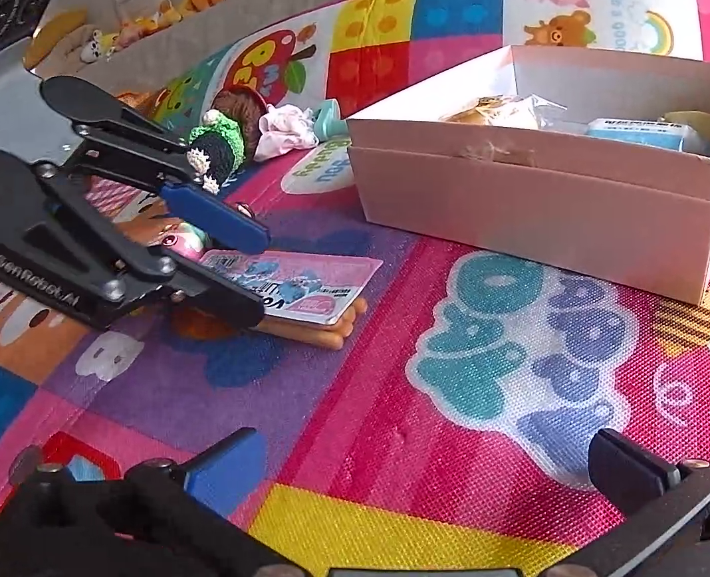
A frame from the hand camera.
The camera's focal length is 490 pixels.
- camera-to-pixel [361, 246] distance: 280 millimetres
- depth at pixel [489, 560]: 121 millimetres
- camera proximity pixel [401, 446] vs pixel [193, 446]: pixel [401, 446]
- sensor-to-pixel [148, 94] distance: 1487 millimetres
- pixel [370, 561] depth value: 131 millimetres
